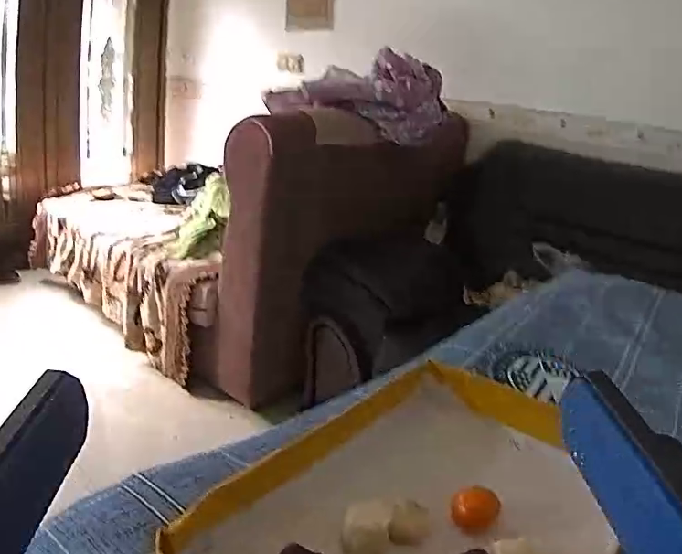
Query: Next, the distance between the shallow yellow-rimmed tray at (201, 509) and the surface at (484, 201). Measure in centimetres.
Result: 165.1 cm
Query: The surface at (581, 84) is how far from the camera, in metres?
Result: 1.765 m
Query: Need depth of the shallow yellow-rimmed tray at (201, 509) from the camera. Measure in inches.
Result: 12.6 in
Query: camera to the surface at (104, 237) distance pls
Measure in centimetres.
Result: 204.8 cm
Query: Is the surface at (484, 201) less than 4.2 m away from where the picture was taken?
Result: Yes
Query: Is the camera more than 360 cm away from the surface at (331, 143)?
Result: No
